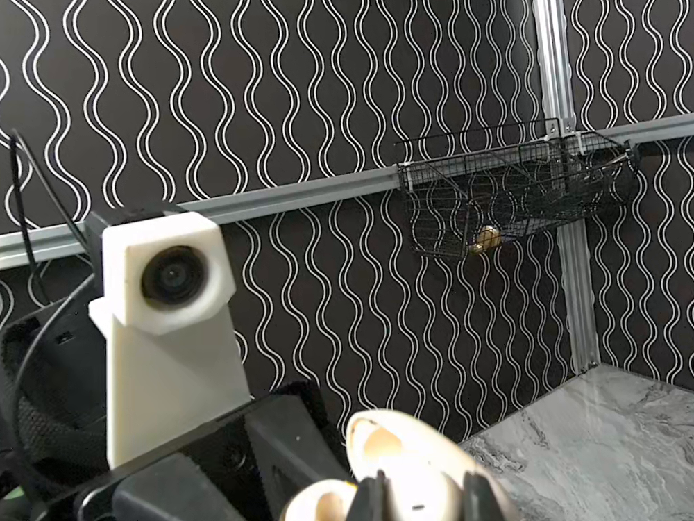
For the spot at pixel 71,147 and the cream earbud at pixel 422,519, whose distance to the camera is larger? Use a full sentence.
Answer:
Of the spot at pixel 71,147 and the cream earbud at pixel 422,519, the more distant from the viewpoint is the spot at pixel 71,147.
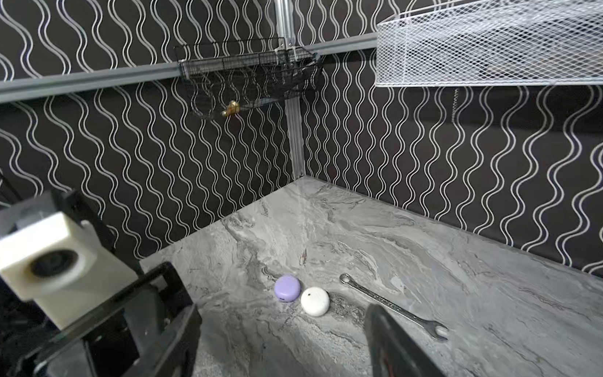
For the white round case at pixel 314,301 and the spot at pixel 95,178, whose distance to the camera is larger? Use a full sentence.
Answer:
Of the white round case at pixel 314,301 and the spot at pixel 95,178, the more distant from the viewpoint is the spot at pixel 95,178.
